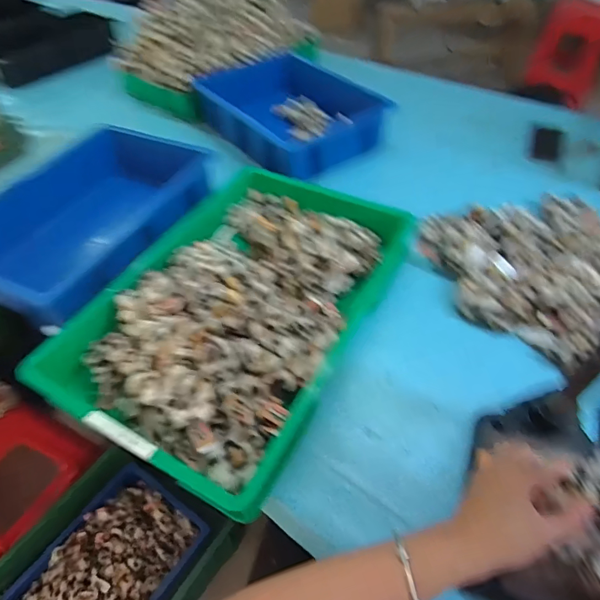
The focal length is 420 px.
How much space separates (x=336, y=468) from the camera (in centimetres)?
53.9

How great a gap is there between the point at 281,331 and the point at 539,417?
0.346 m

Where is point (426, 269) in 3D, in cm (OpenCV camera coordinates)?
(22.4, -5.4, 74.9)

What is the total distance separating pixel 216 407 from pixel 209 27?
3.461 feet

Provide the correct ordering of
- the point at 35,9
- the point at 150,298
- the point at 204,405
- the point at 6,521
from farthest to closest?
the point at 35,9
the point at 6,521
the point at 150,298
the point at 204,405

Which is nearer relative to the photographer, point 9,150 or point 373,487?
point 373,487

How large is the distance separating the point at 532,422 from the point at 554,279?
0.793ft

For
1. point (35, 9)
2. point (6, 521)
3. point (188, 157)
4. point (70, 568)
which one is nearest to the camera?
point (188, 157)

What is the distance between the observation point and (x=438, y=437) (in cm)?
57.4

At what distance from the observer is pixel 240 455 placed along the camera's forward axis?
0.522 metres

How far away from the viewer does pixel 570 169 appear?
3.187 feet

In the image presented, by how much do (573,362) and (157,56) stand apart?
46.08 inches

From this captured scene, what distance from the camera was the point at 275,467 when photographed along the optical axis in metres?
0.511

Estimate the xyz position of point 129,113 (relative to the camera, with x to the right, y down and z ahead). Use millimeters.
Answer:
(-476, -522, 1181)

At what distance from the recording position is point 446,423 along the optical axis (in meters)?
0.584

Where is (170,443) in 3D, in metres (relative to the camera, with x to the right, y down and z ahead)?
(-0.166, 0.184, 0.541)

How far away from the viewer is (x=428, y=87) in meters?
1.296

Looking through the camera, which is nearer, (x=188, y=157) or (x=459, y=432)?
(x=459, y=432)

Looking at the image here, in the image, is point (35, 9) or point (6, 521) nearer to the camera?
point (6, 521)

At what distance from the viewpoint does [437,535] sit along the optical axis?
425mm

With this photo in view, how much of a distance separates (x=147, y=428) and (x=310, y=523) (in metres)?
0.236

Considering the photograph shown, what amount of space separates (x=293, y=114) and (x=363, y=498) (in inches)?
35.55

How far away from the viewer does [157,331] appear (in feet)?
1.899
